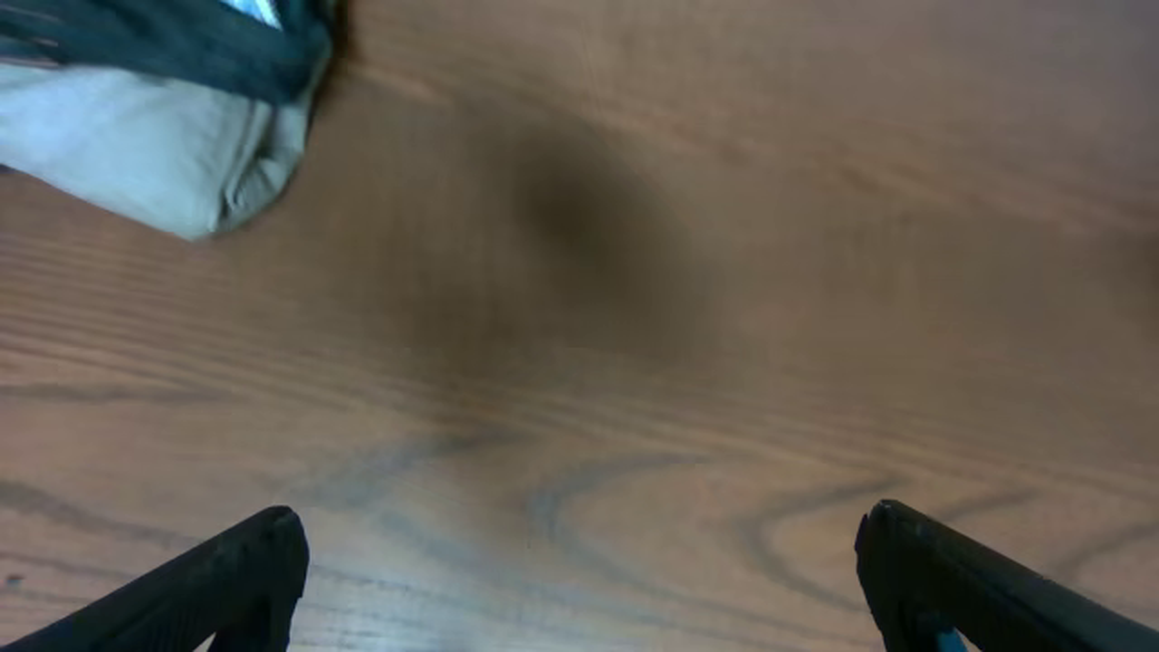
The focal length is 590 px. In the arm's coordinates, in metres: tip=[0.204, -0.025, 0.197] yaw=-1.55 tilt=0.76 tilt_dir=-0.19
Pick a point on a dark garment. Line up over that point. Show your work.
Dark garment: at (194, 42)
Going straight down, the gripper lands at: (501, 509)
Offset right in the picture: about -0.145 m
Offset up in the picture: about 0.192 m
Picture right, in the arm's axes = (cos(yaw), sin(yaw)) = (cos(-1.55), sin(-1.55)) = (0.021, -1.000)
Picture up, in the arm's axes = (-sin(yaw), cos(yaw)) = (1.000, 0.021)
Move = offset right * picture right + offset up * picture up = -0.145 * (0.021, -1.000) + 0.192 * (1.000, 0.021) = (0.189, 0.149) m
Target = tip + move = (0.204, -0.025) + (0.189, 0.149) = (0.393, 0.124) m
Distance to move = sqrt(0.189^2 + 0.149^2) = 0.241 m
Lined up before the move (within 0.02 m)? 0.241 >= 0.02, so no
